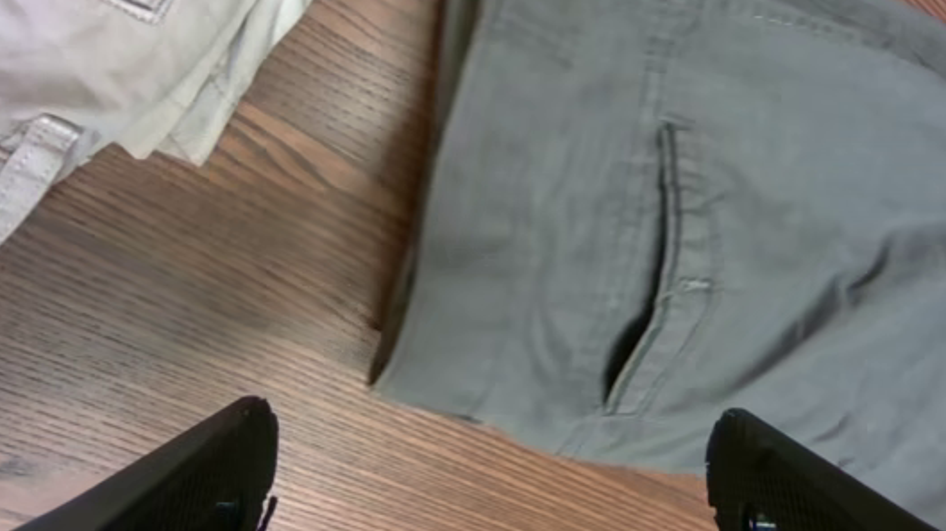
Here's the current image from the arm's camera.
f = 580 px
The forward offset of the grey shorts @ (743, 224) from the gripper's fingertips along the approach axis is 19 centimetres.
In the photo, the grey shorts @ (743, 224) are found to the right of the gripper.
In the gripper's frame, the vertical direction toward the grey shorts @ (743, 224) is down.
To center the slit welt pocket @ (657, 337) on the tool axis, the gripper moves 8 centimetres right and 10 centimetres down.
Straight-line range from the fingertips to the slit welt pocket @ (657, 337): 21 centimetres.
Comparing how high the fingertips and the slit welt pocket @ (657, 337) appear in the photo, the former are lower.
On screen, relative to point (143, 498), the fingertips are higher.
